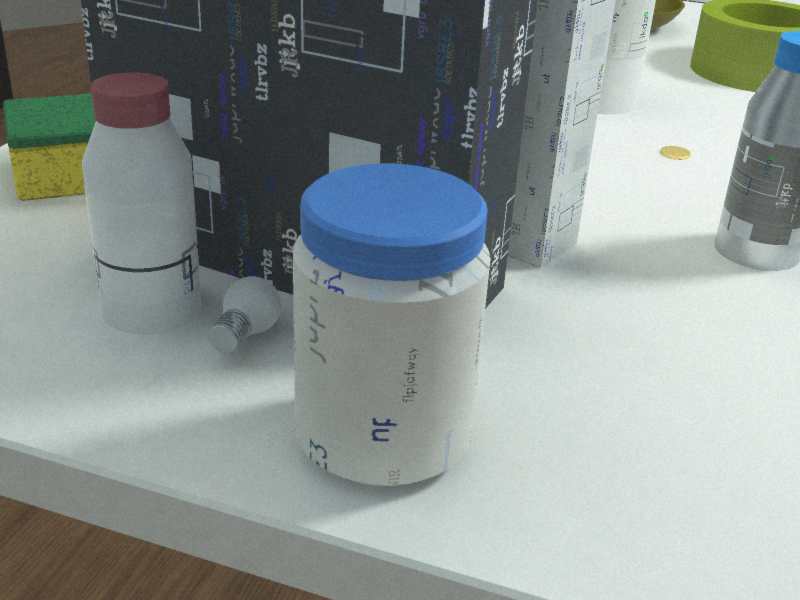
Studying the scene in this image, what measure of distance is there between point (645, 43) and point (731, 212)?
22.6 cm

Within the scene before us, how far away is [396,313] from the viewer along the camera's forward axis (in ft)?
0.98

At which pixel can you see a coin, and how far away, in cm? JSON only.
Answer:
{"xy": [675, 152], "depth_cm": 62.8}

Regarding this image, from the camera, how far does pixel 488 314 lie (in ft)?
1.47

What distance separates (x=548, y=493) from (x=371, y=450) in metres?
0.07

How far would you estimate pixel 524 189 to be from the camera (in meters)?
0.47

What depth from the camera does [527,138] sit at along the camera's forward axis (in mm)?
462

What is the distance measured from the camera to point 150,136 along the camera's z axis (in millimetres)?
382

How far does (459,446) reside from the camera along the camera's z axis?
13.53 inches

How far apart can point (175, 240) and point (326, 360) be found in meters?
0.12

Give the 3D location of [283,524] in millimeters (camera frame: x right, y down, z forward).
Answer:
(-39, 76, 325)

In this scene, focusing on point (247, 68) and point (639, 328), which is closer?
point (247, 68)

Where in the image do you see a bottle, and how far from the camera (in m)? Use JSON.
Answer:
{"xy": [141, 207], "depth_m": 0.388}

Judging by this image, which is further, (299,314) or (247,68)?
(247,68)

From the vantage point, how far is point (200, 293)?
1.433ft

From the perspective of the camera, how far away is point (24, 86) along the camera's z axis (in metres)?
3.04

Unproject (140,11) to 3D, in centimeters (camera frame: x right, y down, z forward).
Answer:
(-11.3, -12.6, 41.9)

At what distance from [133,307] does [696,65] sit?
1.814 ft

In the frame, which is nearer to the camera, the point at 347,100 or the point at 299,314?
the point at 299,314
